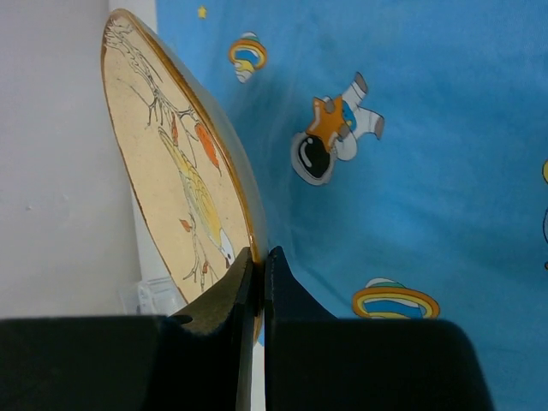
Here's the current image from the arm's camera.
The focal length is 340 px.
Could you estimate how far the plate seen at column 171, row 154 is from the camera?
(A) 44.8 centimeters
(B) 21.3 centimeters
(B)
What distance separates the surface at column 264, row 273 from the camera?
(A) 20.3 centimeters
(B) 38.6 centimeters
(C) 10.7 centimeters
(C)
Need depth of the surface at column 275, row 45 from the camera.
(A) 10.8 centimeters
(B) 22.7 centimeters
(B)
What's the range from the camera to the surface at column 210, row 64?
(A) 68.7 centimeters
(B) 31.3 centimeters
(B)
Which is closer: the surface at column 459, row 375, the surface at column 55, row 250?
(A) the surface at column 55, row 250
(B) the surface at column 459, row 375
(B)
